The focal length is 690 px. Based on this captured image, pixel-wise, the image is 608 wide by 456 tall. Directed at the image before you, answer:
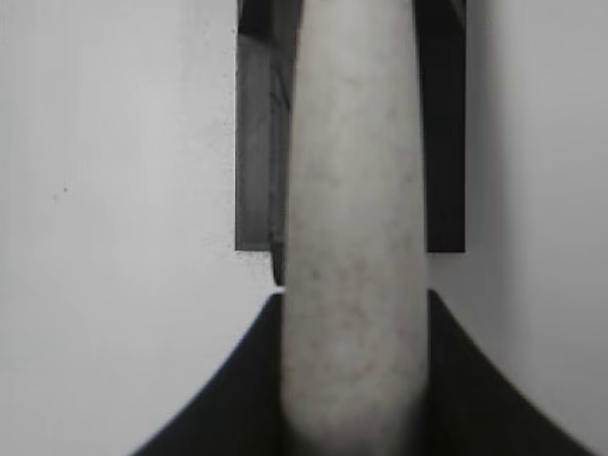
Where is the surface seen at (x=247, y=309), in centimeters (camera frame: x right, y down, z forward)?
(-2.0, 2.8, 24.8)

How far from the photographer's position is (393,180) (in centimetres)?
8.9

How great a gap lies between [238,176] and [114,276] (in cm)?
5.7

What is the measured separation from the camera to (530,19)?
0.234 m

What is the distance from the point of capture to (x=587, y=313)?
0.237m

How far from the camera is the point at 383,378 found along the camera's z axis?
0.087 m

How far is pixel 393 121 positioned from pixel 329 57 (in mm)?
12

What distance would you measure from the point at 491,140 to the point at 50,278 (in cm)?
16.1

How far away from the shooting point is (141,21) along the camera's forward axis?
0.247 meters

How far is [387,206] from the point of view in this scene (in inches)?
3.49

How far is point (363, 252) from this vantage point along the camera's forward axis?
3.45 inches

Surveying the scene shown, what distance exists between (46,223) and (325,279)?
0.619 feet

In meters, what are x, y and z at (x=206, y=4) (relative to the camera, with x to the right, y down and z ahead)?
(-0.034, -0.078, 0.245)

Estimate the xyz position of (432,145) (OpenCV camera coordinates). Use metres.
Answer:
(0.044, -0.029, 0.235)

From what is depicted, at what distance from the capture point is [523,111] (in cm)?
23.6

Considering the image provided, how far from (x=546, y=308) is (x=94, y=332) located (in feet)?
0.518

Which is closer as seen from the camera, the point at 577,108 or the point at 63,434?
the point at 577,108

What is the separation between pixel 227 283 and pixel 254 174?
40 mm

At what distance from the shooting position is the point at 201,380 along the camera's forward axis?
25.0cm
